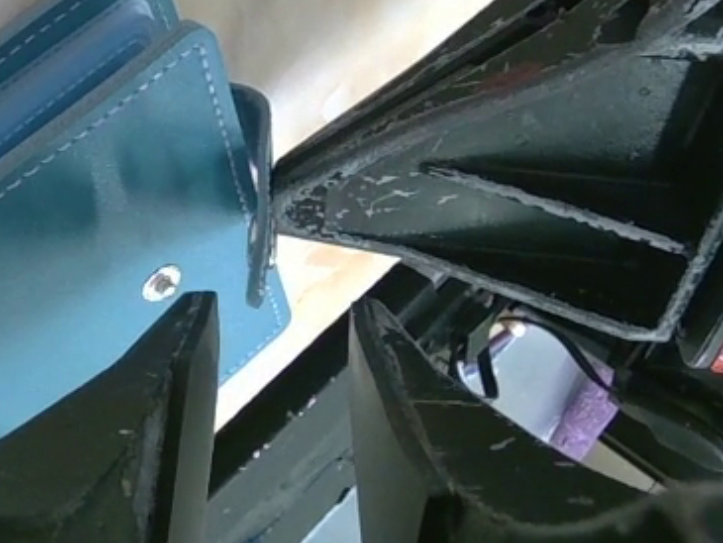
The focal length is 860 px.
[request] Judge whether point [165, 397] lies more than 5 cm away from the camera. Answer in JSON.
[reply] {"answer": true}
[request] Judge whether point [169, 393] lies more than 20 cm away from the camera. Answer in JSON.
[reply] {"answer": false}
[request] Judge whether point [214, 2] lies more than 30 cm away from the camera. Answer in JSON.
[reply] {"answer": false}
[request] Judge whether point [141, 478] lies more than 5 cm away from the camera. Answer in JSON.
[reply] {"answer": true}
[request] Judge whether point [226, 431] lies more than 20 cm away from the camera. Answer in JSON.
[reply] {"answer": true}
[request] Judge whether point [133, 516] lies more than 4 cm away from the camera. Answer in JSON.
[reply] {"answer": true}
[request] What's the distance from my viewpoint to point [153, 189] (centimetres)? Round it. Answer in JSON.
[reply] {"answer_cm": 14}
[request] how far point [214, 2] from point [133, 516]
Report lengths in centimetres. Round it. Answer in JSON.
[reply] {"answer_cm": 12}
